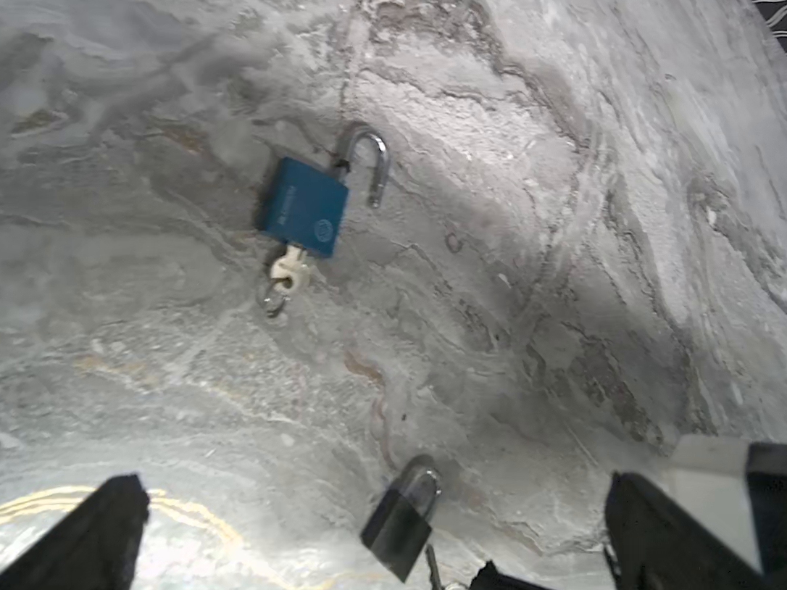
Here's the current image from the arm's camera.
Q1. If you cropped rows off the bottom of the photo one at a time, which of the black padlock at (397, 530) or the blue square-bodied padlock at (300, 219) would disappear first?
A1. the black padlock

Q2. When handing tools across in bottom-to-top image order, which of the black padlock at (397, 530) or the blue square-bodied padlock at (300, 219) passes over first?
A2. the black padlock

